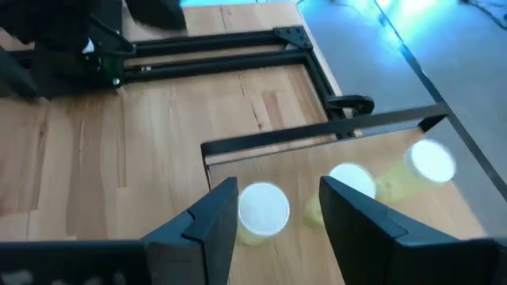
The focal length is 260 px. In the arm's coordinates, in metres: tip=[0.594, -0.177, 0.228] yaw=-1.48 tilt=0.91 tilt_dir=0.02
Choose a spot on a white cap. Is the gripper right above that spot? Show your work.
White cap: at (263, 208)
Where the gripper would land: (275, 204)
Error right in the picture ≈ -0.006 m
Error up in the picture ≈ -0.002 m
Picture right, in the arm's axes = (cos(yaw), sin(yaw)) = (cos(-1.48), sin(-1.48)) = (0.091, -0.996)
Picture up, in the arm's axes = (-sin(yaw), cos(yaw)) = (0.996, 0.091)
Move = error right × picture right + error up × picture up = -0.006 × (0.091, -0.996) + (-0.002) × (0.996, 0.091) = (-0.003, 0.006) m
Target = tip + move = (0.594, -0.177) + (-0.003, 0.006) = (0.591, -0.171) m
Distance to move = √((-0.003)² + 0.006²) = 0.007 m
Lined up (within 0.02 m)? 0.007 < 0.02, so yes
